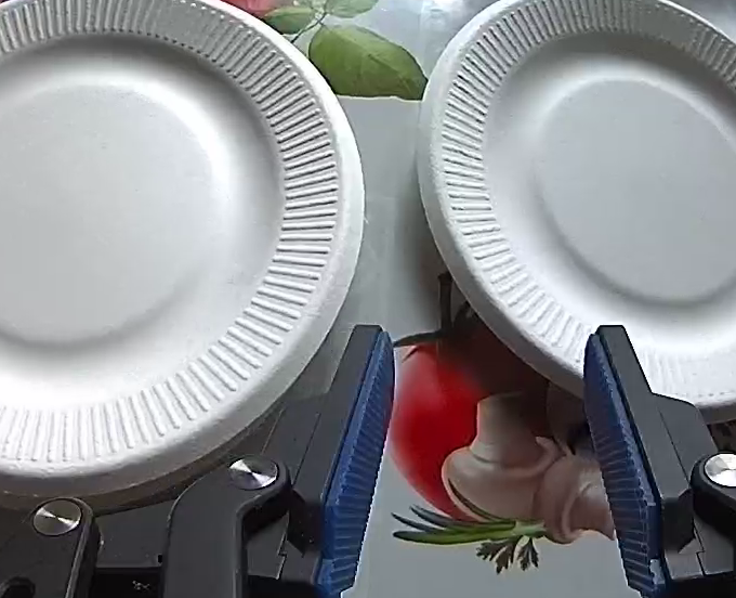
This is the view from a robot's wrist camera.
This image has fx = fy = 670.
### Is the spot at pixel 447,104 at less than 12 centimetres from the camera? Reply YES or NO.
NO.

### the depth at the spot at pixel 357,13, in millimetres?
246 millimetres.

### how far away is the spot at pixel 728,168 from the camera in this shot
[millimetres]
229 millimetres.

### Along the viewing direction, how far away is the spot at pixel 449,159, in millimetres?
204 millimetres.

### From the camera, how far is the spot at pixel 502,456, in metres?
0.185 metres.

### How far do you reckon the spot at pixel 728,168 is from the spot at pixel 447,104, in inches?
4.7 inches.

